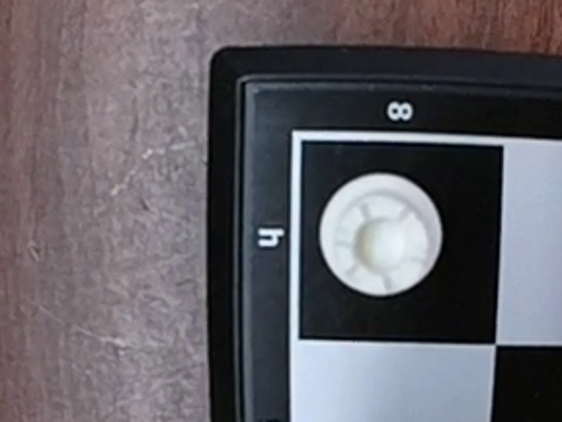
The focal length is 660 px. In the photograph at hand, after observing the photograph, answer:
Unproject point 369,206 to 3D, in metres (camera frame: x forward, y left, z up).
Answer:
(0.096, -0.013, 0.001)

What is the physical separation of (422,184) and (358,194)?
11mm

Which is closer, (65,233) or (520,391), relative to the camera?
(520,391)

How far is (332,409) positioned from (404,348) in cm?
1.5

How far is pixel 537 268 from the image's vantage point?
0.10 meters

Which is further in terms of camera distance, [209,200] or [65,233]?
[65,233]

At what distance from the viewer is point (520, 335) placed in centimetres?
9.8

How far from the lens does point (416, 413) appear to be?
3.98 inches

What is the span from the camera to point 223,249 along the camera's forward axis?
106mm

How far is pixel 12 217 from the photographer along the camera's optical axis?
5.07 inches

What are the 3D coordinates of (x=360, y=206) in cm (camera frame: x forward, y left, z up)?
(9.6, -1.2, 0.1)

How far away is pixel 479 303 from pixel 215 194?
0.148 feet

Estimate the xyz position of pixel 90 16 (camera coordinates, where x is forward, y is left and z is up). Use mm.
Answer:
(125, 38, 39)

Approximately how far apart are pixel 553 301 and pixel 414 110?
0.122 feet

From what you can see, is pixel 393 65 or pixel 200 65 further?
pixel 200 65

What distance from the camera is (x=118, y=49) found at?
12.4cm

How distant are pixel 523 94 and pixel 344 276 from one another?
1.56 inches

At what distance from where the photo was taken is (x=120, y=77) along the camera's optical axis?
124 mm

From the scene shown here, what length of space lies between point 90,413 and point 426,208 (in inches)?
3.14

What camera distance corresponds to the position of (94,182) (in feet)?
0.41

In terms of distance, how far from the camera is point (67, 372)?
12.8 cm
